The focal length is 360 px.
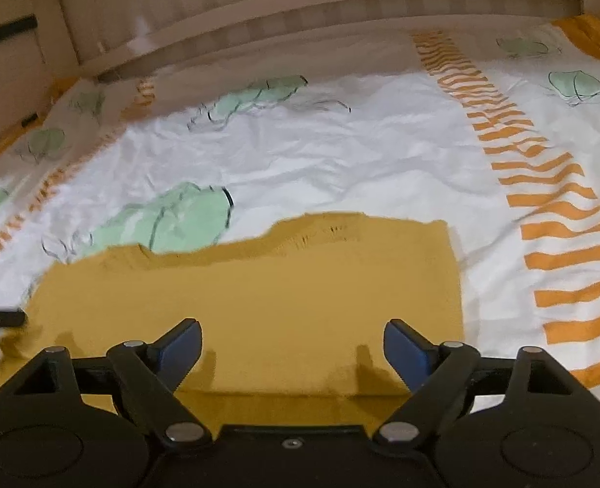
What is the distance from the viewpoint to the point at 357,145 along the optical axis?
39.9 centimetres

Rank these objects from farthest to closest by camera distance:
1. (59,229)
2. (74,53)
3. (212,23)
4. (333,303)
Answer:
(74,53)
(212,23)
(59,229)
(333,303)

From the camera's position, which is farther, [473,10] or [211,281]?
[473,10]

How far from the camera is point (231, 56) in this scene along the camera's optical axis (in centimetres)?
92.3

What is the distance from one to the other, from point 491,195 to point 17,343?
1.461 feet

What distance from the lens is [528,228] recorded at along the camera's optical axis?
22.5 cm

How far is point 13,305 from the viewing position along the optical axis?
322 millimetres

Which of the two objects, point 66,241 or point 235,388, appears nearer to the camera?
point 235,388

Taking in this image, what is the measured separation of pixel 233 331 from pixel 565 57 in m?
0.774

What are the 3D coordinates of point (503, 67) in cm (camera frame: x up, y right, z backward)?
(31.6, 36.8, -52.5)

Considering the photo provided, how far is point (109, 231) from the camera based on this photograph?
395 millimetres

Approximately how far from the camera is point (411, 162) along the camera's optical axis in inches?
13.25

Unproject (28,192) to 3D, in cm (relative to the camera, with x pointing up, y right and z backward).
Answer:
(11.2, -59.1, -62.7)

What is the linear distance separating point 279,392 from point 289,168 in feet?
0.872

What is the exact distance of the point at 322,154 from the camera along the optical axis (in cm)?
39.6

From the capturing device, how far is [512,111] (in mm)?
386

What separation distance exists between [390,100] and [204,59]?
712 mm

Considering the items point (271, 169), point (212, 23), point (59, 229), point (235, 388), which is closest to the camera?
point (235, 388)

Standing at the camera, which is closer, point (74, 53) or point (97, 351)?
point (97, 351)

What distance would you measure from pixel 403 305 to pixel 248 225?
0.160m

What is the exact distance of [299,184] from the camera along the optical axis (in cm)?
33.9

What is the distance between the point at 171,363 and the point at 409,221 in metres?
0.212

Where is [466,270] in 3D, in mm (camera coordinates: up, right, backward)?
(-17, 108, -218)
